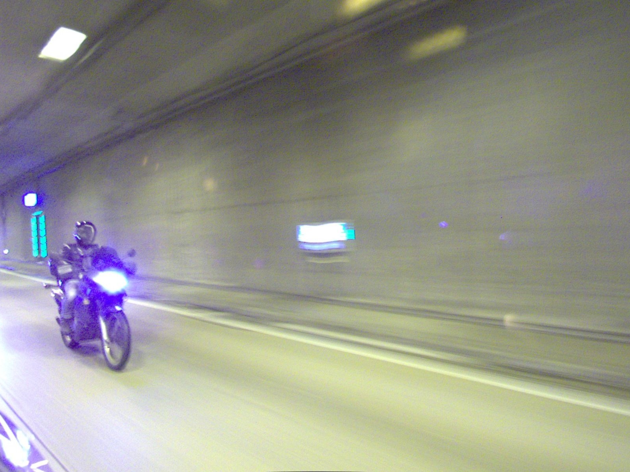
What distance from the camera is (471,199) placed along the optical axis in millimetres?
5782

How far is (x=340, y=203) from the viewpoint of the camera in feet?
24.1

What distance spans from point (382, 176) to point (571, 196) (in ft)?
9.24

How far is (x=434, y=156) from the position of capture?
20.0 ft

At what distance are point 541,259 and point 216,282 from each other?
7.45 metres

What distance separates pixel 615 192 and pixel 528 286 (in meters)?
1.50

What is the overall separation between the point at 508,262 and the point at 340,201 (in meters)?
3.09

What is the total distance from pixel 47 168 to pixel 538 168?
21.7m

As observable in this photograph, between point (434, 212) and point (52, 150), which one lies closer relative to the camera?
point (434, 212)

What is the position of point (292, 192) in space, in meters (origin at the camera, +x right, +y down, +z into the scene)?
(-0.46, -0.87, 8.15)

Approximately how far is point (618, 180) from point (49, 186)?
2303 cm

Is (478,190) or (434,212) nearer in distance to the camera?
(478,190)

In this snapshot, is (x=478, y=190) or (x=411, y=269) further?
(x=411, y=269)

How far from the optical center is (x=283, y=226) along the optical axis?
27.7 ft

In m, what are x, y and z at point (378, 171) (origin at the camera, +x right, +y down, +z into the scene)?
(1.10, -1.09, 6.79)

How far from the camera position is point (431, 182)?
611 centimetres

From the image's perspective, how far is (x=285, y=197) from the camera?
826 cm

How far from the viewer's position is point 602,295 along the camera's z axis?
4731mm

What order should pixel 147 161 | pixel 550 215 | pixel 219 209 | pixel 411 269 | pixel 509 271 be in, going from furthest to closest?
1. pixel 147 161
2. pixel 219 209
3. pixel 411 269
4. pixel 509 271
5. pixel 550 215

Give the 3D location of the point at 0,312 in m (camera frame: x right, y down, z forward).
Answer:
(-6.63, 1.57, 8.35)

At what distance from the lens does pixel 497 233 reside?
556 cm

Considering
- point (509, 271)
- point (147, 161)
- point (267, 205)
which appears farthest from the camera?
point (147, 161)

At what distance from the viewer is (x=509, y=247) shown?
5460mm
